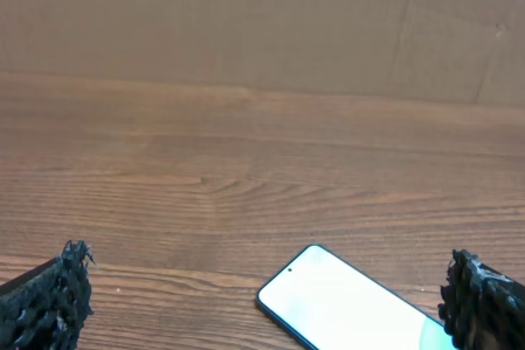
Seen from the wrist camera, the phone @ (337, 310) is offset from the fingertips by 0.05 m to the right.
In the camera picture, the vertical way to aim at the phone @ (337, 310) is down.
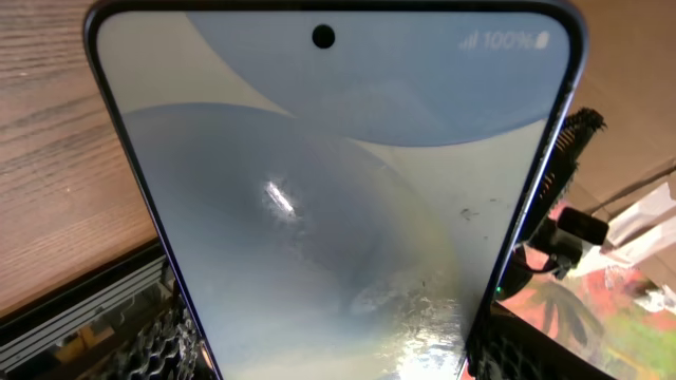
In the camera picture, the vertical way to aim at the phone @ (336, 126) is up.
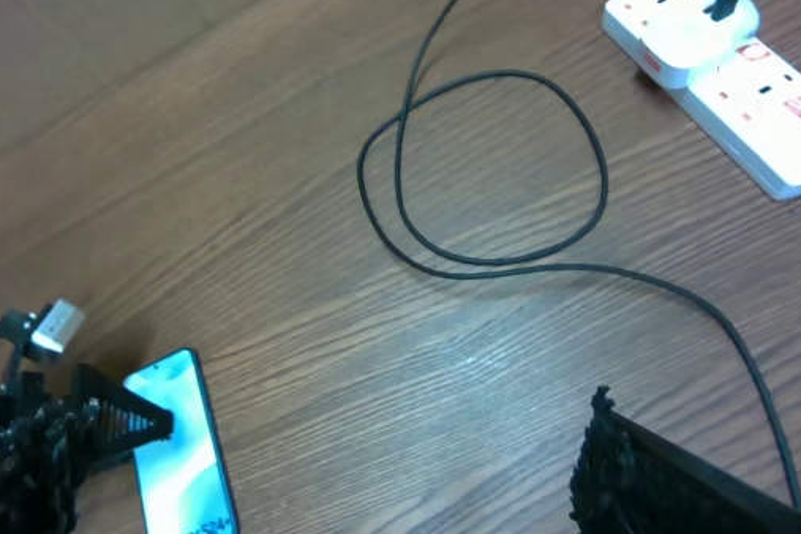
In the camera picture, the vertical way to aim at the phone @ (187, 496) is down.
